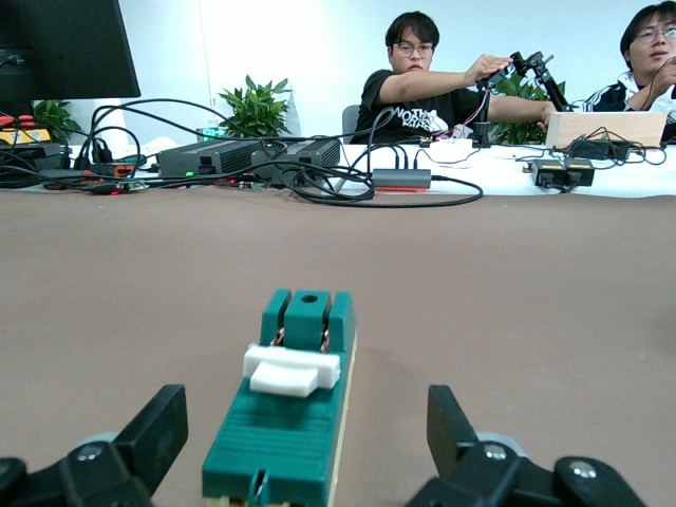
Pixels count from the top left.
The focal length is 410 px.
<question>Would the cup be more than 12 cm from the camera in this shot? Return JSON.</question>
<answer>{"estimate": null}</answer>
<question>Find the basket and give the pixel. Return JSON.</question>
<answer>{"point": null}</answer>
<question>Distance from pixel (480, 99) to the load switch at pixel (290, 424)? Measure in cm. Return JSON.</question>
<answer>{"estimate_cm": 120.8}</answer>
